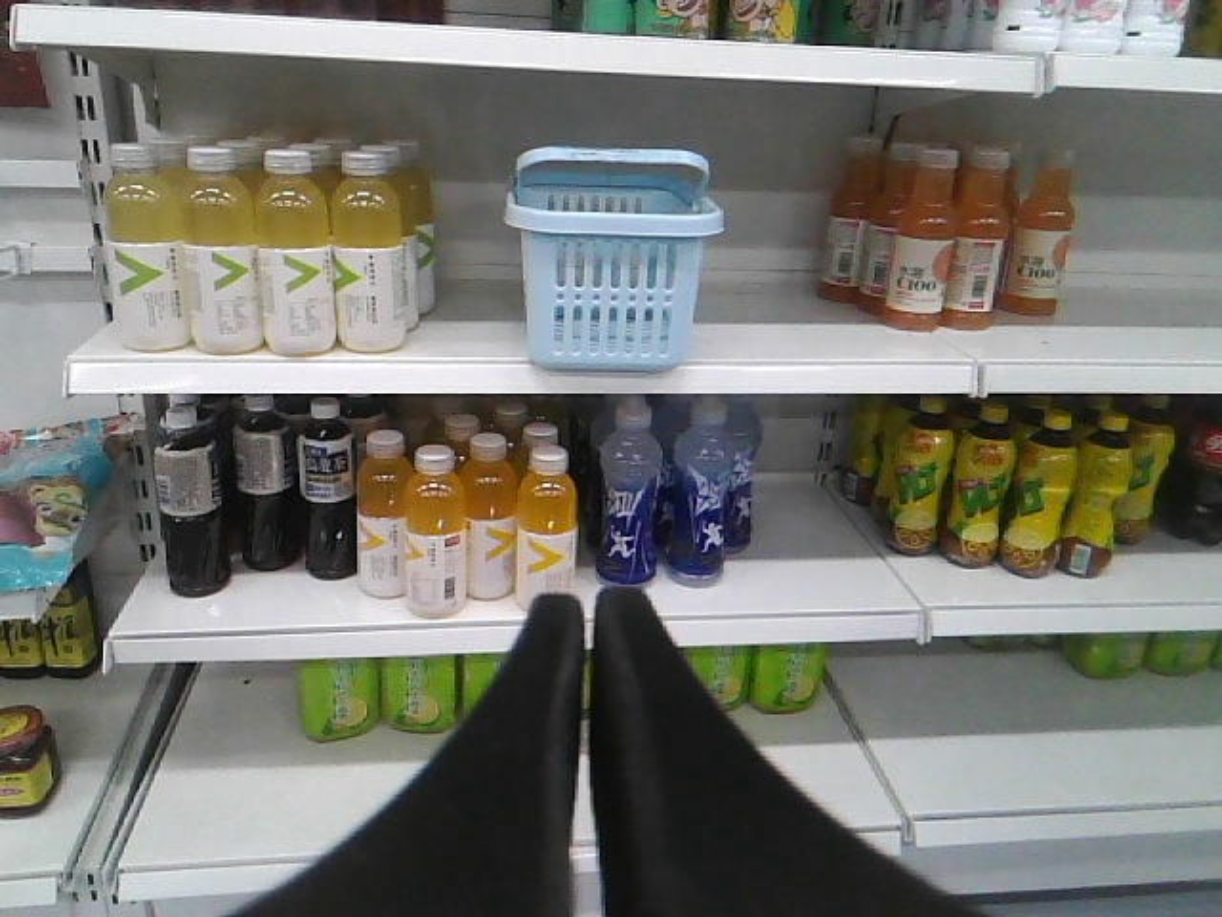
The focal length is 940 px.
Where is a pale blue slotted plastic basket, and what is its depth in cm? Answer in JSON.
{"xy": [617, 224], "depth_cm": 80.6}
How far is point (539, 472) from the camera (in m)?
0.98
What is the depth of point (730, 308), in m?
1.13
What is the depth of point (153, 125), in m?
1.11
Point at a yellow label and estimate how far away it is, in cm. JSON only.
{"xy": [1104, 469], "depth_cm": 110.7}
